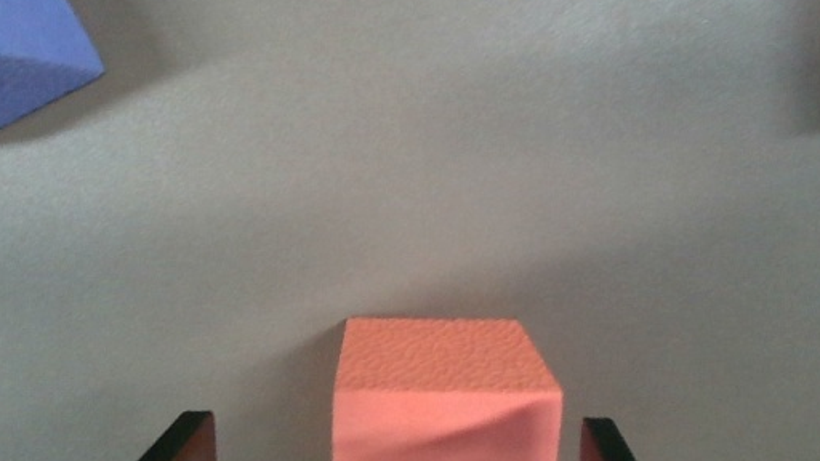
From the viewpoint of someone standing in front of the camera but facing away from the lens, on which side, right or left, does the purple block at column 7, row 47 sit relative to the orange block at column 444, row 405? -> left
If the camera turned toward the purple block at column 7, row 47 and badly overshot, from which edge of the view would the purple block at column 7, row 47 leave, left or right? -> right
